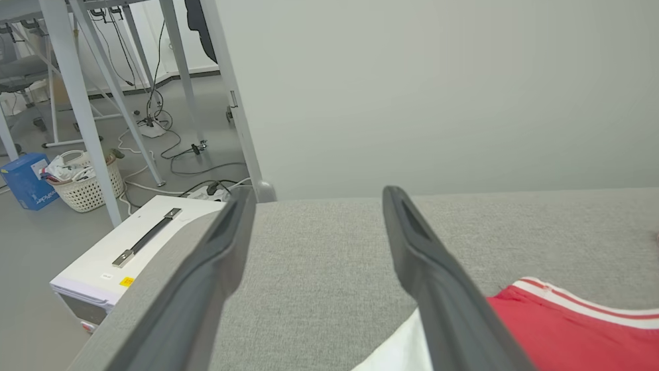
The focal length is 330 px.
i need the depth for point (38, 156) Approx. 123.9 cm.
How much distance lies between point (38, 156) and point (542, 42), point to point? Approx. 171.6 cm.
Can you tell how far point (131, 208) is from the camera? Approx. 117.5 cm.
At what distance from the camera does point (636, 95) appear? Approx. 50.6 cm.
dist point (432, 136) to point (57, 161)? Approx. 146.1 cm.
